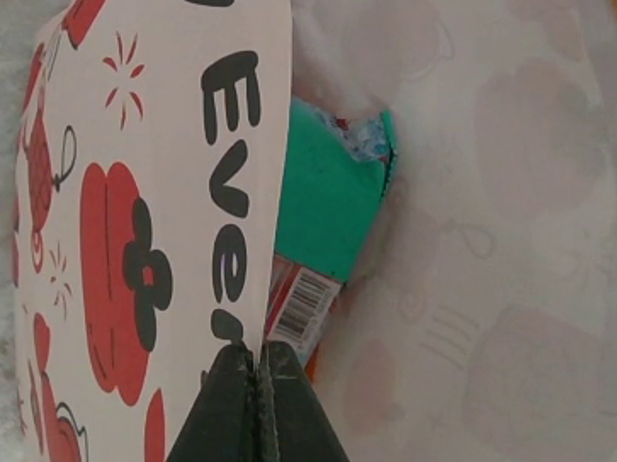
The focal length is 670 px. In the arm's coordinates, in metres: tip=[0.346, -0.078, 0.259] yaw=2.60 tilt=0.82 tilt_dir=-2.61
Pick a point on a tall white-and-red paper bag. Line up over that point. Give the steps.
Tall white-and-red paper bag: pixel (147, 247)
Going straight down, the gripper lands at: (182, 362)
Gap right in the image ≈ -0.005 m
Gap up in the image ≈ 0.022 m
Image right, in the arm's axes = (cos(yaw), sin(yaw)) = (cos(2.60), sin(2.60)) = (-0.857, 0.516)
Image up, in the arm's axes = (-sin(yaw), cos(yaw)) = (-0.516, -0.857)
Move = gap right · image right + gap up · image up = -0.005 · (-0.857, 0.516) + 0.022 · (-0.516, -0.857) = (-0.007, -0.021) m
Target = tip + move = (0.346, -0.078) + (-0.007, -0.021) = (0.339, -0.099) m
Length of the move = √((-0.007)² + (-0.021)²) = 0.022 m
Lined up before moving (within 0.02 m)? 0.022 ≥ 0.02, so no
